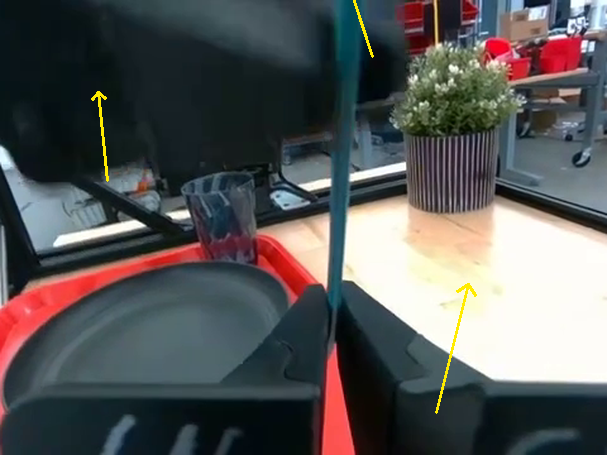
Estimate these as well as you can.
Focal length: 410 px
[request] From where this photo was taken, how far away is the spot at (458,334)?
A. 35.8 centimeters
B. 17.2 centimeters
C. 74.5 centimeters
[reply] A. 35.8 centimeters
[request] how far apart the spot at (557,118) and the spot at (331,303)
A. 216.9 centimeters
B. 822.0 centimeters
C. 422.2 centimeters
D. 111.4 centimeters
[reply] C. 422.2 centimeters
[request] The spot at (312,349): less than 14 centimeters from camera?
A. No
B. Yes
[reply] B. Yes
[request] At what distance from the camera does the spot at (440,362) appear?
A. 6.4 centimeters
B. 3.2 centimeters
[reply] A. 6.4 centimeters
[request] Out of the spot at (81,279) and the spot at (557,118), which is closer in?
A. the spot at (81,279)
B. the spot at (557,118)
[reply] A. the spot at (81,279)
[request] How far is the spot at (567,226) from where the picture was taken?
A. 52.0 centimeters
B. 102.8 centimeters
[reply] A. 52.0 centimeters
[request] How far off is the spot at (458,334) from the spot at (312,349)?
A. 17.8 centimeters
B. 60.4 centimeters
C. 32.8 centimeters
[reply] C. 32.8 centimeters
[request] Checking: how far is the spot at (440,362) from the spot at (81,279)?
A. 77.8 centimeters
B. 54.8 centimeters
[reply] B. 54.8 centimeters
